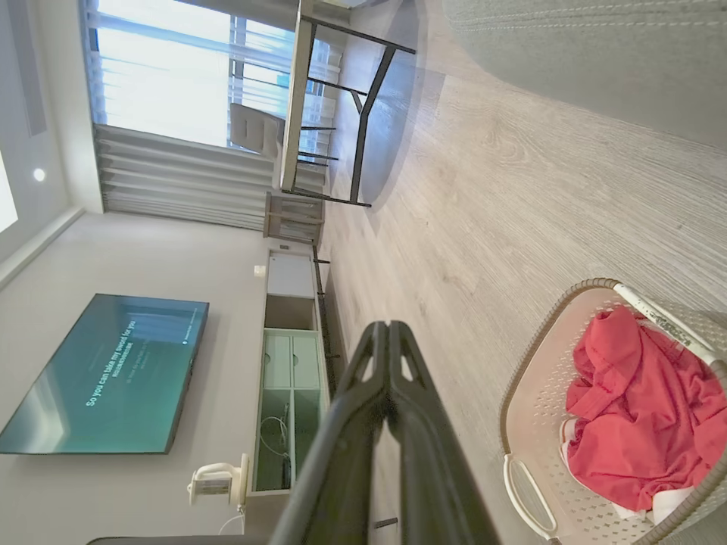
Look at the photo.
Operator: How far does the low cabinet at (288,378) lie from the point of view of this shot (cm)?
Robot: 195.7
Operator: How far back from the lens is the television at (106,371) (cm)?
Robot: 243.3
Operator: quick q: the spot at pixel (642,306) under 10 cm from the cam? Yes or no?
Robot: No
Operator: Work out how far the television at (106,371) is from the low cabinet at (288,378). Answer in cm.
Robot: 132.4
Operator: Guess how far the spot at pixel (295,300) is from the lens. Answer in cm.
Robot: 255.2
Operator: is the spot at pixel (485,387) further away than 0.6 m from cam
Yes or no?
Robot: Yes
